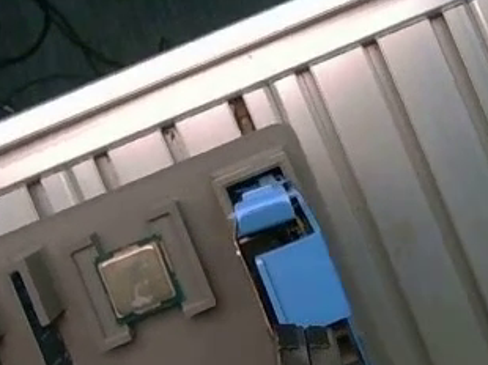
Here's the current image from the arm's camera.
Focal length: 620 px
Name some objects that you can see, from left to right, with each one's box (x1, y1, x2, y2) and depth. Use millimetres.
square CPU chip: [96, 239, 181, 323]; 320 mm
blue plastic part: [257, 233, 349, 327]; 183 mm

